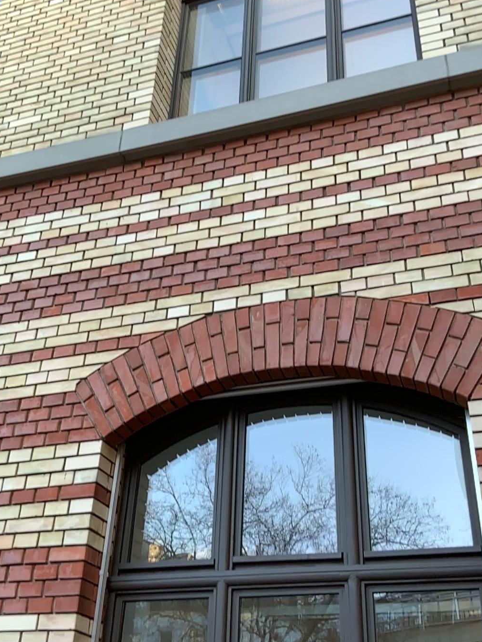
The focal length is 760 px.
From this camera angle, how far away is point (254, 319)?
3726 mm

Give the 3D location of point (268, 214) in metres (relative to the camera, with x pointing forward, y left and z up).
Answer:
(4.07, -0.15, 0.57)

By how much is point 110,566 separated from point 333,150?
242 centimetres

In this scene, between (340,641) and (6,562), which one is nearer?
(340,641)

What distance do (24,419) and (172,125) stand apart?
6.40 ft

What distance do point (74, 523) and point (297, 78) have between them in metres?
3.04

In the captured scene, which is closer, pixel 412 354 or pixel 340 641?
pixel 340 641

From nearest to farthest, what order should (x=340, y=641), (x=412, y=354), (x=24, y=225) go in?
(x=340, y=641)
(x=412, y=354)
(x=24, y=225)

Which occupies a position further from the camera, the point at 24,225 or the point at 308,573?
the point at 24,225

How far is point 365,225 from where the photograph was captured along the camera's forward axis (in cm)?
382

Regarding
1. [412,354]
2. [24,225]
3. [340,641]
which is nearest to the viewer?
[340,641]

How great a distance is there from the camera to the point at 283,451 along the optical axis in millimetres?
4678

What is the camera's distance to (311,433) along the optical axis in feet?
15.4

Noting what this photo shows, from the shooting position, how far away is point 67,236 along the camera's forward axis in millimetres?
4496

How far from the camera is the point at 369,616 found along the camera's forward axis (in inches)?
122

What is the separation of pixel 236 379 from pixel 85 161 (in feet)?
6.38

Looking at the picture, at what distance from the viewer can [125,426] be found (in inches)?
146

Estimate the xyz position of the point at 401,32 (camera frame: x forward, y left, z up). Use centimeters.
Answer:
(456, -97, 174)

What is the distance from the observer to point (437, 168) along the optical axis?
3863 mm

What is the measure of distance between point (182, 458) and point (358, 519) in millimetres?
1165

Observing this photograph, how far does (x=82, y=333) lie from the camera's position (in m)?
4.05

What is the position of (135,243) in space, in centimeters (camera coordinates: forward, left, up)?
(428, 59, 44)

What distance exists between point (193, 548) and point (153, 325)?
1238 mm
